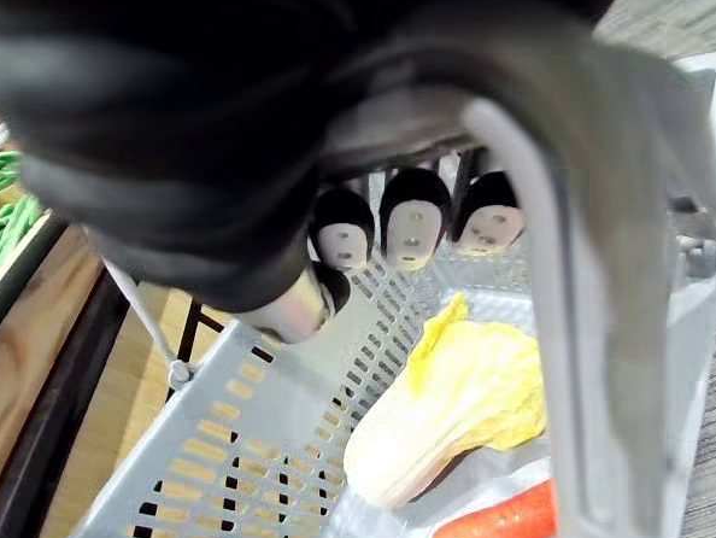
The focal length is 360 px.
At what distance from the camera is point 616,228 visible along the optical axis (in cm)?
6.7

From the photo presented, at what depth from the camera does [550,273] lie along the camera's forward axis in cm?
6.8

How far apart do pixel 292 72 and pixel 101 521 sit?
229 millimetres

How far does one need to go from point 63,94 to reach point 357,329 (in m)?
0.265

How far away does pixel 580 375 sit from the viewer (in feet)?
0.226

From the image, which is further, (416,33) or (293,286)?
(293,286)

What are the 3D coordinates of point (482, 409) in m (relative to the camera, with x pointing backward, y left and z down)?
(-0.254, -0.087, 0.099)

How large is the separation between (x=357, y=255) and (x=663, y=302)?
6.9 centimetres

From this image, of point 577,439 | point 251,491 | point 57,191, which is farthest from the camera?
point 251,491

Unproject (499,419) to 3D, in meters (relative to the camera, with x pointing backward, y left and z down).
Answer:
(-0.250, -0.098, 0.104)

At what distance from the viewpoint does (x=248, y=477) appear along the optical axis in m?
0.228

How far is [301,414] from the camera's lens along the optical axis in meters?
0.256

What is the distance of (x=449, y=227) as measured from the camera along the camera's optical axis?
10.4cm

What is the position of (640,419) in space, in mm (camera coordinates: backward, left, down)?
(-75, -58, 31)

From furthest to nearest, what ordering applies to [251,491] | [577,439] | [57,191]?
[251,491], [577,439], [57,191]

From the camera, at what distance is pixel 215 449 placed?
0.210 m

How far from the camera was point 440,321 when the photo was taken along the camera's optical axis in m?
0.290

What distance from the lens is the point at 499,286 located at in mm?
339

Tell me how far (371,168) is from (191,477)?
0.685 feet

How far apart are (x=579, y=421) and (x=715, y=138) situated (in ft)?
0.434

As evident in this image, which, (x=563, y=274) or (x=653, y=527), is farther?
(x=653, y=527)

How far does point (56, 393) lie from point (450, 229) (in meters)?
0.350
